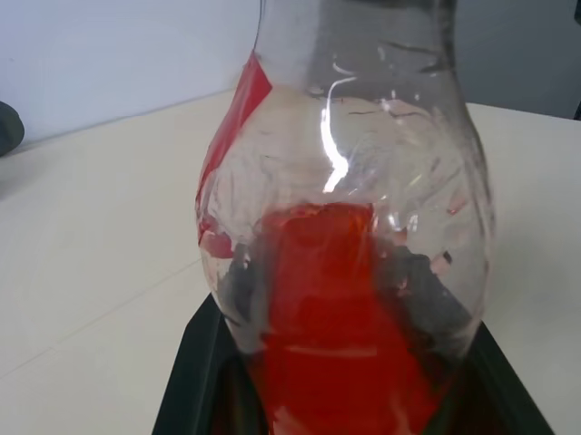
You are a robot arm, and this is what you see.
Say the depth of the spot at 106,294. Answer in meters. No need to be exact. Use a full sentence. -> Looking through the camera, the spot at 106,294 is about 0.25 meters away.
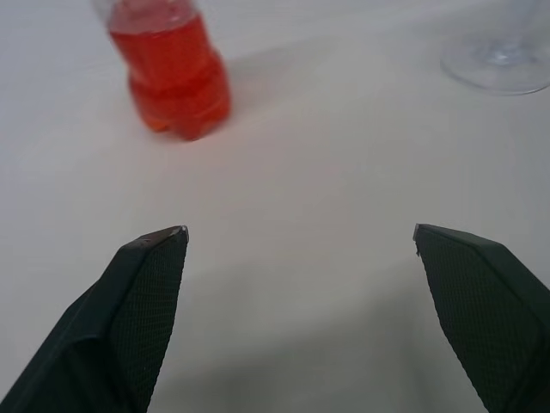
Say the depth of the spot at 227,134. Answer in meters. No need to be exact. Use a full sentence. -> Looking through the camera, the spot at 227,134 is about 0.20 meters away.
